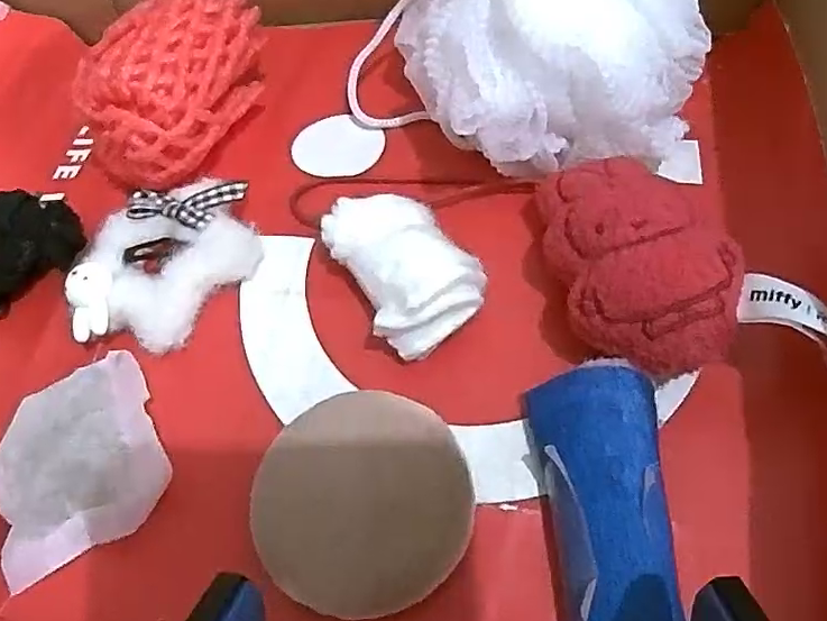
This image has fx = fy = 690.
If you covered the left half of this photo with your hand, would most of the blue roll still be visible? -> yes
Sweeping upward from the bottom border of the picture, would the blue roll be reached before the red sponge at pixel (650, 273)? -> yes
